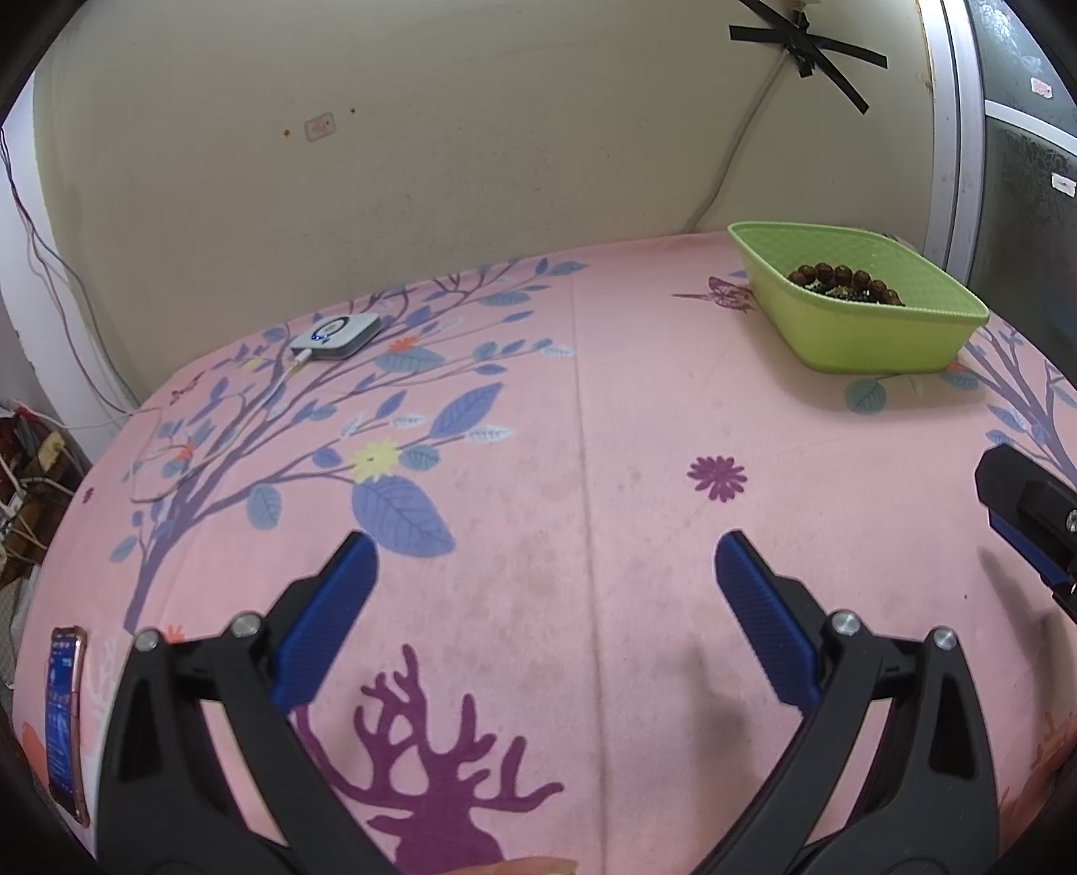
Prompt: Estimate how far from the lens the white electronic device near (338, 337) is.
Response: 330 mm

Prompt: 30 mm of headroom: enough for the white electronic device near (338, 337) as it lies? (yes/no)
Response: yes

